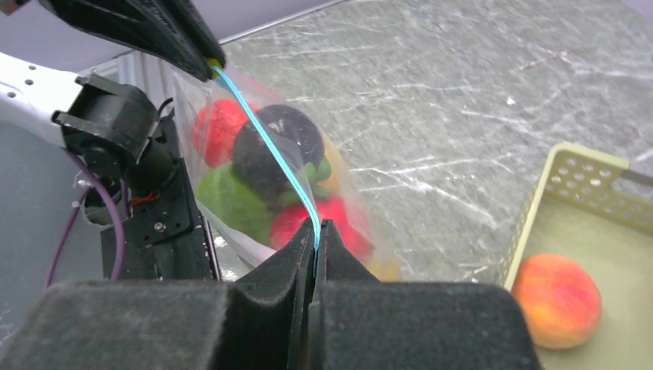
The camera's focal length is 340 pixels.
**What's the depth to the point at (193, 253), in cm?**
39.7cm

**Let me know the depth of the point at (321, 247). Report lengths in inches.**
4.2in

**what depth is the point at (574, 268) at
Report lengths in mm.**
281mm

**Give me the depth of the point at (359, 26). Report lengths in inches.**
22.4in

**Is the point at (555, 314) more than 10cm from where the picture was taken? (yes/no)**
yes

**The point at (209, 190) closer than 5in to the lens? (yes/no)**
no

